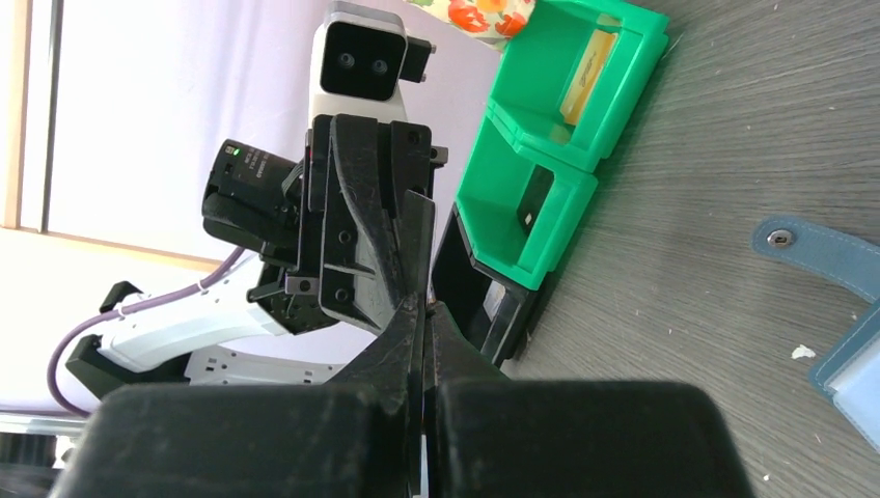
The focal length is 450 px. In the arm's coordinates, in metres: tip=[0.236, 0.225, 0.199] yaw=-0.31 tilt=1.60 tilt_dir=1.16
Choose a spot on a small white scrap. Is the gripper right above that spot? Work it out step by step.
Small white scrap: pixel (801, 352)
Going straight down, the gripper lands at: (822, 392)
Gap right in the image: about -0.002 m
Gap up in the image: about 0.022 m
Image right, in the arm's axes = (cos(yaw), sin(yaw)) = (cos(-0.31), sin(-0.31)) = (0.952, -0.305)
Image up, in the arm's axes = (-sin(yaw), cos(yaw)) = (0.305, 0.952)
Move = gap right * image right + gap up * image up = -0.002 * (0.952, -0.305) + 0.022 * (0.305, 0.952) = (0.005, 0.022) m
Target = tip + move = (0.236, 0.225) + (0.005, 0.022) = (0.241, 0.247) m
Length of the move = sqrt(0.005^2 + 0.022^2) = 0.023 m
Lined up (within 0.02 m)? 0.023 >= 0.02, so no
